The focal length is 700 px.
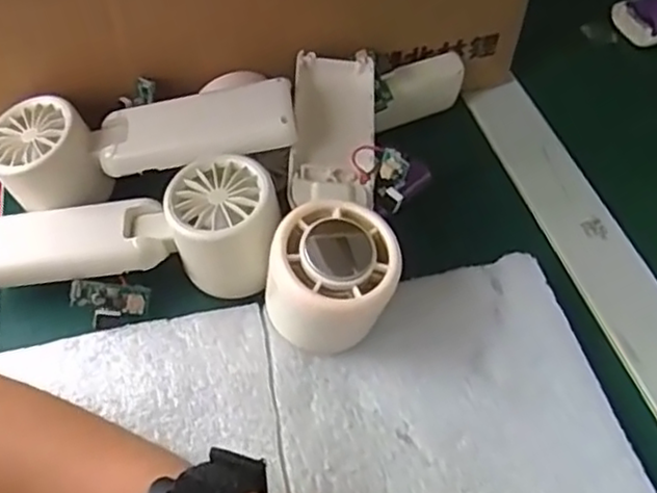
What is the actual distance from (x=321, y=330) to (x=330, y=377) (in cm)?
3.2

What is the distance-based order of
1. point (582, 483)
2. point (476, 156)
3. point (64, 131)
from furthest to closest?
point (476, 156)
point (64, 131)
point (582, 483)

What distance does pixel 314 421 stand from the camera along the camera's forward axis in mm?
320

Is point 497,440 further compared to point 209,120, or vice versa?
point 209,120

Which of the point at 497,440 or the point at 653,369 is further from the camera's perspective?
the point at 653,369

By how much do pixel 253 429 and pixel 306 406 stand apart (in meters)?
0.03

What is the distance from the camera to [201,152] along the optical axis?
348mm

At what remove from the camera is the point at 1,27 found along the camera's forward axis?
12.74 inches

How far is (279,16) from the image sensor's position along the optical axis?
0.37m

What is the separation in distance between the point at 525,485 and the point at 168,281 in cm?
18.7

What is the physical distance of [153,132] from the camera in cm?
35.7

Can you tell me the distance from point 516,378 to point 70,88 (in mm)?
268

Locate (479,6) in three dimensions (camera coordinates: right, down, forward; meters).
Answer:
(0.086, -0.140, 0.409)

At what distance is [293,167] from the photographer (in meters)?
0.36

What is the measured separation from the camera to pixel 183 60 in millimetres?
369

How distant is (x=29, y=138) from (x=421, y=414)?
23.8cm

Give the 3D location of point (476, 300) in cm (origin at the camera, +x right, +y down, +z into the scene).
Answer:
(7.1, 2.5, 35.9)

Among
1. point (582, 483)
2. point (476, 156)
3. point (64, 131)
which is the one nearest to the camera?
point (582, 483)

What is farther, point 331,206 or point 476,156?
point 476,156

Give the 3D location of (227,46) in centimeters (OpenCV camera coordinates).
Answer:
(-5.6, -11.1, 37.3)

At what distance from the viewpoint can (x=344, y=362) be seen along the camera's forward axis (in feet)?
1.11

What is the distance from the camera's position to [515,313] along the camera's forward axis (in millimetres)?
354

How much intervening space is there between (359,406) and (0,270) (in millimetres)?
188
